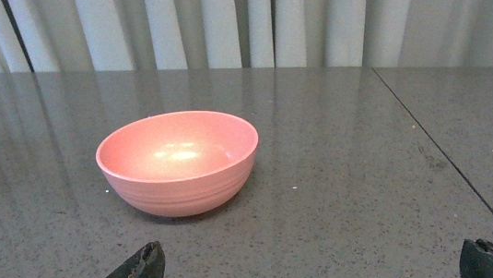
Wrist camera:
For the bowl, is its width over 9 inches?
No
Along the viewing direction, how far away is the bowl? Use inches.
14.9 inches
